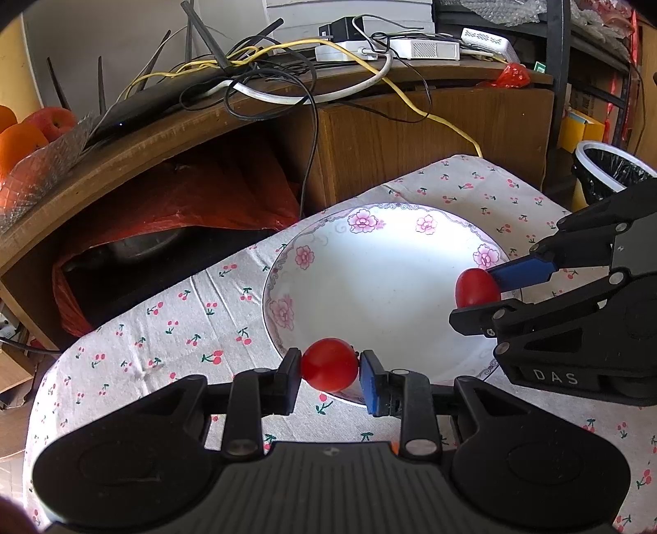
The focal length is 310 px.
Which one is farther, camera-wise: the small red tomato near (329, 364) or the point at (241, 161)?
The point at (241, 161)
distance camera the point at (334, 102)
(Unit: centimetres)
About 26.7 cm
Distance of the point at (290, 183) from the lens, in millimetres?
About 452 mm
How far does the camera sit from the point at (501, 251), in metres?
About 0.204 m
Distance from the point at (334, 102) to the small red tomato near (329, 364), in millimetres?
About 255 mm
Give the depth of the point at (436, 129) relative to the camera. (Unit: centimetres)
About 32.3 cm
